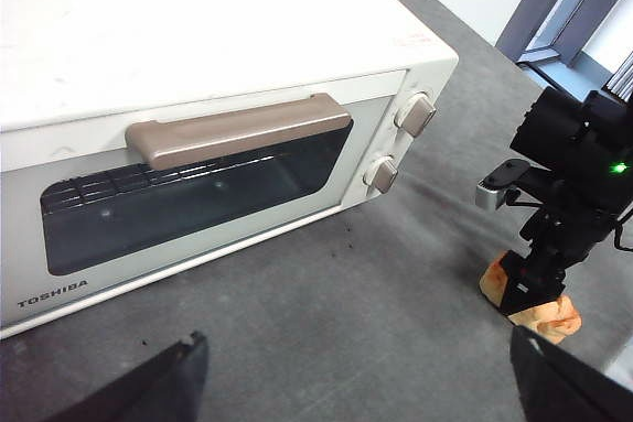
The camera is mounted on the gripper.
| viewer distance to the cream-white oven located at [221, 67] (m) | 0.289 |
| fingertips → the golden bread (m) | 0.429 |
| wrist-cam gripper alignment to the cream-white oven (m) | left: 0.082 and up: 0.054 |
